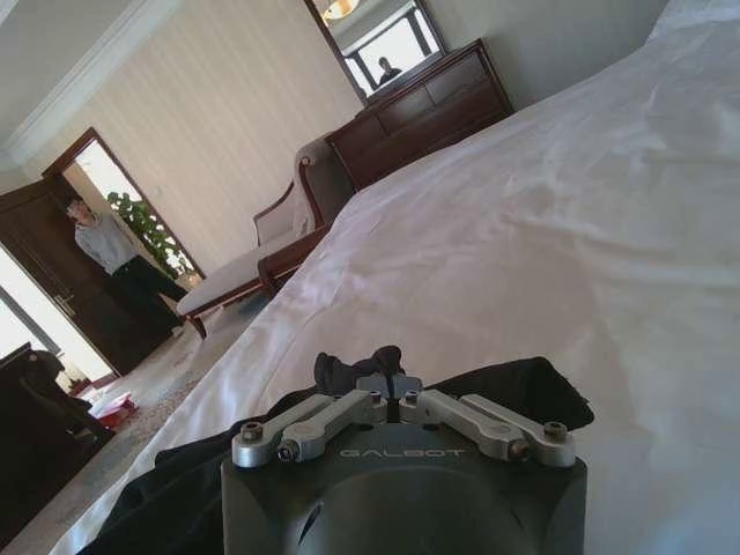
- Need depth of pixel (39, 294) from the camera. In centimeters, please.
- ~425.6 cm
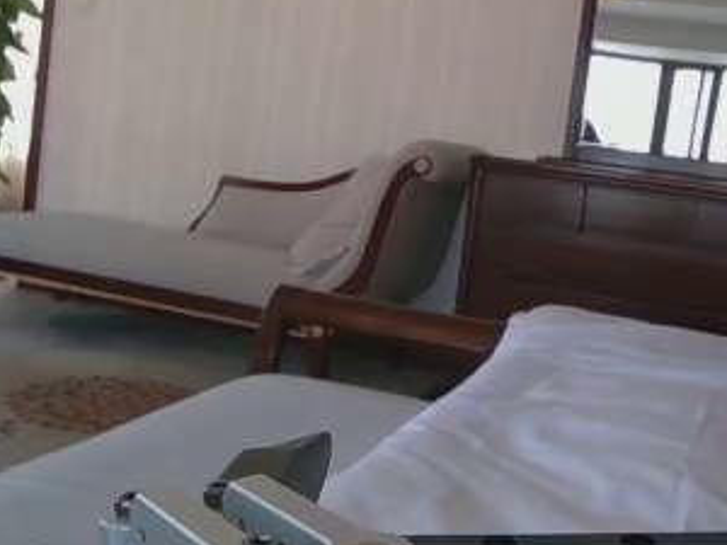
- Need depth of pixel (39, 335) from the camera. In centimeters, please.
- ~370.7 cm
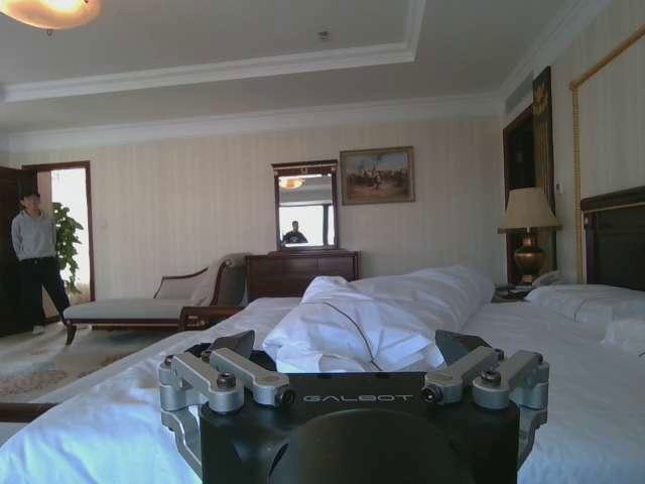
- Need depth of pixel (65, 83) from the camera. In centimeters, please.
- ~375.6 cm
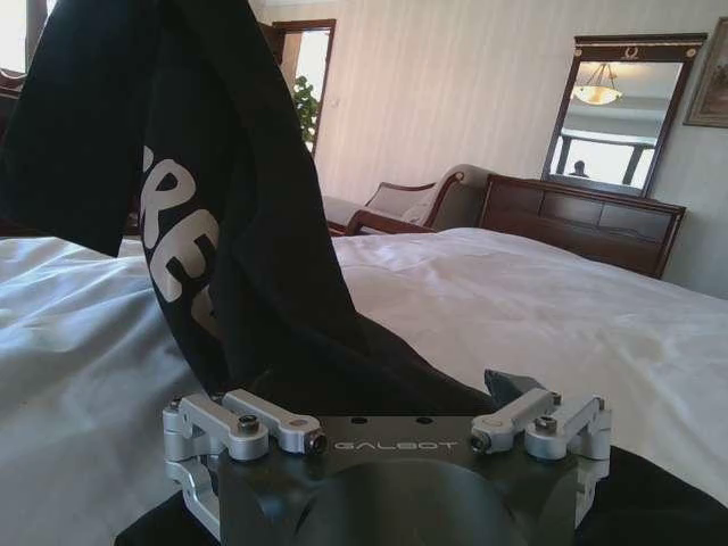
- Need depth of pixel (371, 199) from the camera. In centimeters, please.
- ~419.7 cm
